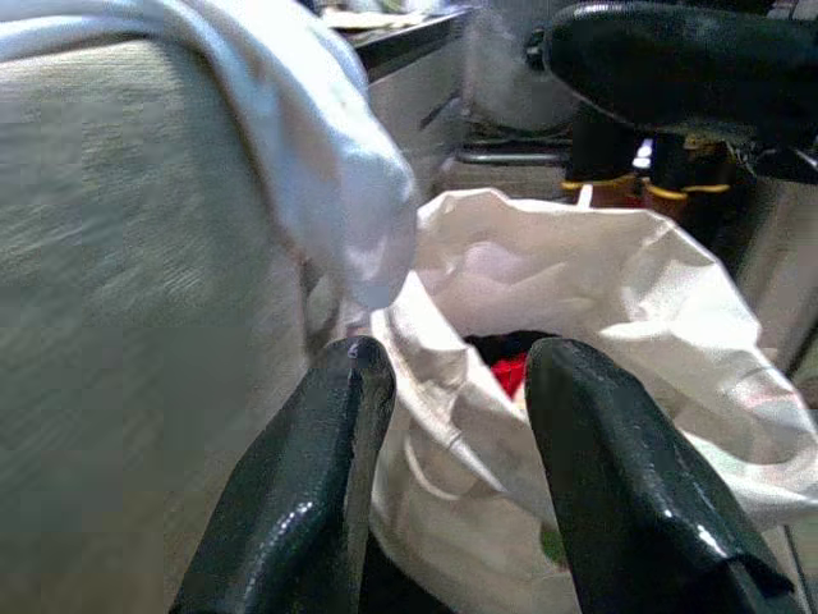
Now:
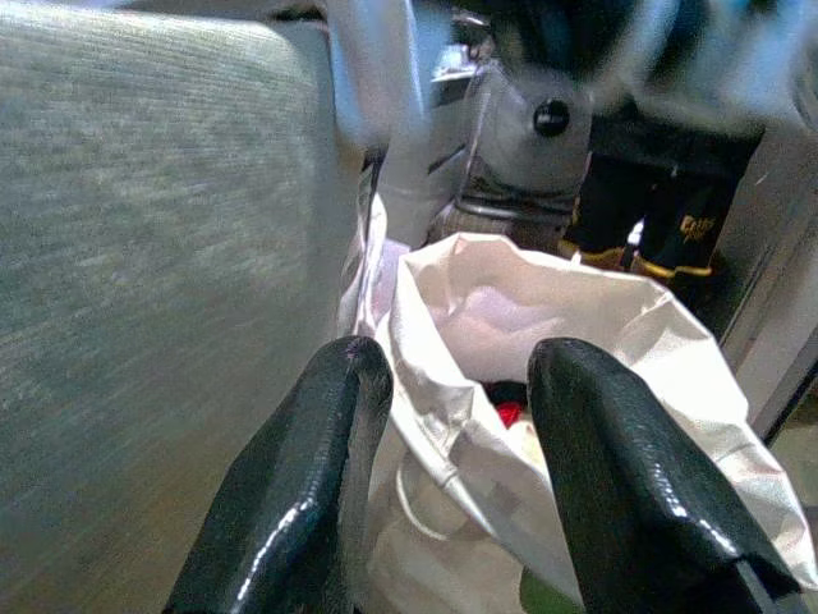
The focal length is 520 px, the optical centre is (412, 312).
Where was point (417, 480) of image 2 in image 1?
[425, 446]
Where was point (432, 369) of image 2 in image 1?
[426, 337]
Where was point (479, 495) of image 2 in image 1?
[484, 455]
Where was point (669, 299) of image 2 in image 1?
[670, 229]
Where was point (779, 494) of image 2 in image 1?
[793, 415]
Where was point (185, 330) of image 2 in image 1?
[103, 364]
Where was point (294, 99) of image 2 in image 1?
[192, 110]
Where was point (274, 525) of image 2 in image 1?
on the gripper
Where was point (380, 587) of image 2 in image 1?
[412, 546]
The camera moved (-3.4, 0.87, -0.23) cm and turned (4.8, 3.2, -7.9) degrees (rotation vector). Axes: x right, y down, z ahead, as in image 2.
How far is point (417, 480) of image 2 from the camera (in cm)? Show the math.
Same point in image 1: (425, 446)
Lens distortion: small
With the camera's turn undone = (425, 446) rotated by (-4.8, -3.2, 7.9) degrees = (374, 492)
Shift in x = 374 - 417 = -43 px
Pixels from centre = 374 - 412 = -38 px
Depth = (focal length × move right - pixels from centre × move ahead) / shift = (520 × (-3.4) - (-38) × (-0.23)) / (-43) = (-1768 - 8.74) / (-43) = -1776.74 / (-43) = 41.3 cm
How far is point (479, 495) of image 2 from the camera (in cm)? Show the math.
Same point in image 1: (484, 455)
Lens distortion: small
With the camera's turn undone = (484, 455) rotated by (-4.8, -3.2, 7.9) degrees = (432, 509)
Shift in x = 432 - 479 = -47 px
Pixels from centre = 432 - 412 = 20 px
Depth = (focal length × move right - pixels from centre × move ahead) / shift = (520 × (-3.4) - 20 × (-0.23)) / (-47) = (-1768 - (-4.6)) / (-47) = -1763.4 / (-47) = 37.5 cm
